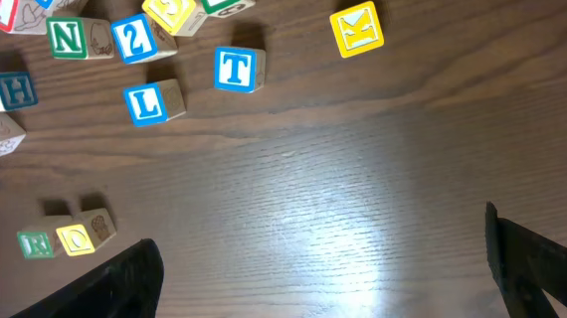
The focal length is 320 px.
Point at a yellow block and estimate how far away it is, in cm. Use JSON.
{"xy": [72, 234], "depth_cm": 29.0}
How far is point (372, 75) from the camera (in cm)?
25.6
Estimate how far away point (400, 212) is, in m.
0.285
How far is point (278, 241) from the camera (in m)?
0.306
